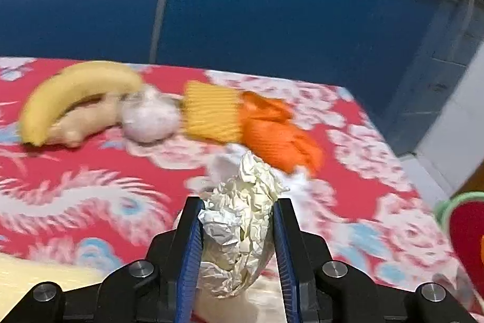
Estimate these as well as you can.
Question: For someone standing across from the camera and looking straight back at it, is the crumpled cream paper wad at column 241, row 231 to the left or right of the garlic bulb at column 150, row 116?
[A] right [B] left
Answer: [B] left

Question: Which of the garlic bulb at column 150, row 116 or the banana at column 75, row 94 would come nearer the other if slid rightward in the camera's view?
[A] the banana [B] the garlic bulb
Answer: [A] the banana

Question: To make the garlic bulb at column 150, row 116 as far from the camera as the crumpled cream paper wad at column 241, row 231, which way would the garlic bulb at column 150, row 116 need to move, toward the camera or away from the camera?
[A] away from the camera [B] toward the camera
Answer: [B] toward the camera

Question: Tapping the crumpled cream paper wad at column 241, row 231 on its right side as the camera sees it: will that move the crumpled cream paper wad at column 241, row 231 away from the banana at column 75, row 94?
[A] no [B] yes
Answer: [A] no

